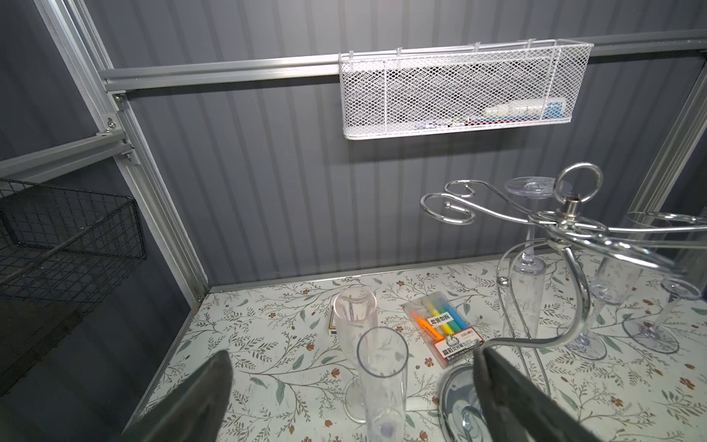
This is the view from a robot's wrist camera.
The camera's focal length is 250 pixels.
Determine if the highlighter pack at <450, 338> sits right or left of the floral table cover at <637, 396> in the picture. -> left
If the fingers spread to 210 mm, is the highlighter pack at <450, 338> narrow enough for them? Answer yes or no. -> Yes.
